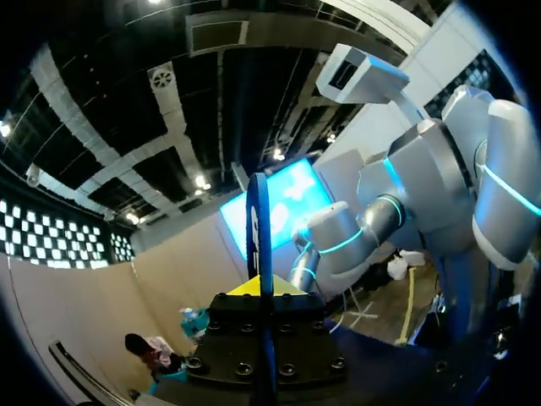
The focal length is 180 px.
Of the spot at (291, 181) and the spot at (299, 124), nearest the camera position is the spot at (291, 181).
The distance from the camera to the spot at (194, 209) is 7.1 m.
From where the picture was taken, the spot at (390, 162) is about 0.4 m away.
